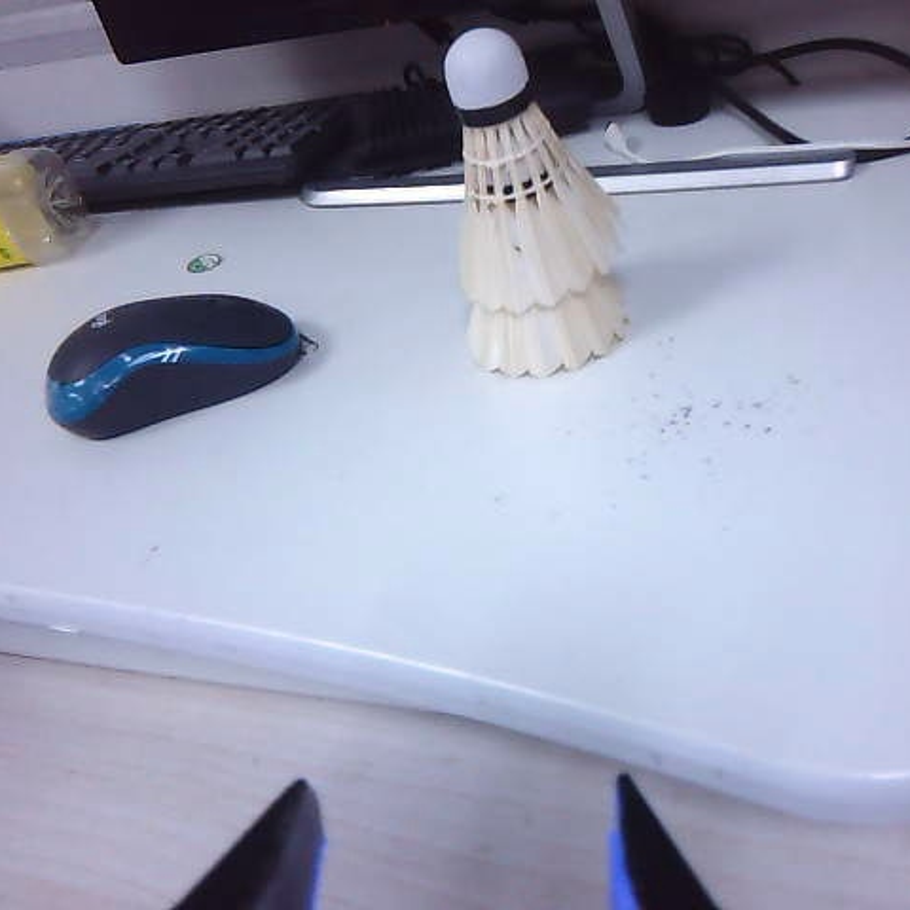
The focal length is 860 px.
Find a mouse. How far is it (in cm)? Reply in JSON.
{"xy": [150, 361], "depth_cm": 32.7}
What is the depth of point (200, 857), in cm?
25.2
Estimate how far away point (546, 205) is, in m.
0.294
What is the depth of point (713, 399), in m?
0.288
